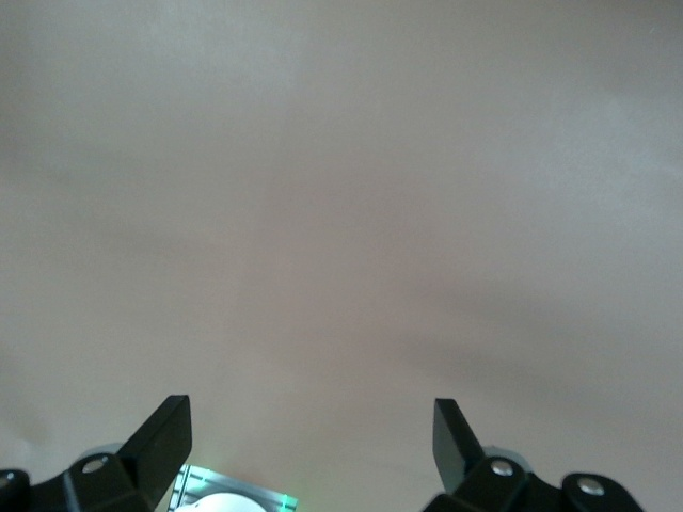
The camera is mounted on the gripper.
Looking through the camera, the spot at pixel [93, 66] is about 0.49 meters away.
A string stretched from the spot at pixel [180, 449] to the spot at pixel [152, 306] would measure 0.47 meters.
In camera coordinates, the spot at pixel [180, 449] has a depth of 0.14 meters.
The distance from the camera to the spot at pixel [354, 436] is 0.59 meters.
The camera is separated from the spot at pixel [623, 94] by 0.47 meters.
